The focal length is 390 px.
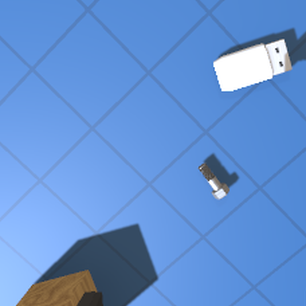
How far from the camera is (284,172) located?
23.7cm

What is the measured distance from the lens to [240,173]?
242 millimetres

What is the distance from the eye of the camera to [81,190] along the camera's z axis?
263 millimetres

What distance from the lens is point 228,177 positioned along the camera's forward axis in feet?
0.802

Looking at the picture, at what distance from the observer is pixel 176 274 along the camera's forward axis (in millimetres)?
268

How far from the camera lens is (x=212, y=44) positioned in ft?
0.737

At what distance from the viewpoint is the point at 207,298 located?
26.9 cm
